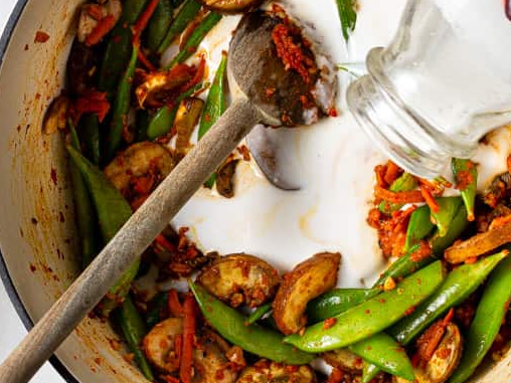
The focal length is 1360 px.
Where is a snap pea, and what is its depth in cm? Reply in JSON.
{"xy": [107, 216], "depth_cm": 62.2}
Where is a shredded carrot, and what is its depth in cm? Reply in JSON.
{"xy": [187, 343], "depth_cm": 61.3}
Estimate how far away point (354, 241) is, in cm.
62.2
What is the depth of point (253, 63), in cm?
60.2
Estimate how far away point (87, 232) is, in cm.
62.9
